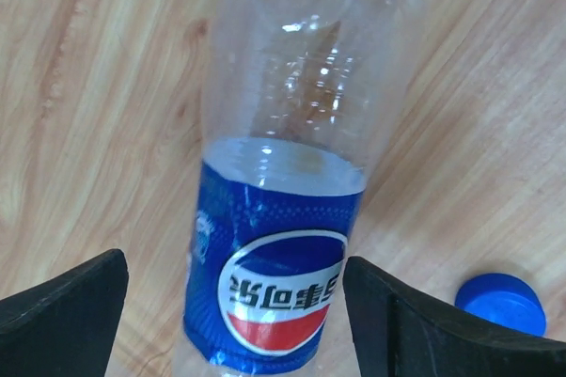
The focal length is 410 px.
**Question:** Because of the blue cap seen at (x=495, y=297), which side of the frame is the risky lane, left or right?
**Answer:** Right.

**Question:** From the camera's view, which side of the bottle seen at (x=313, y=46) should I push, left or right, to slide it toward the blue cap seen at (x=495, y=297)?
**Answer:** Left.

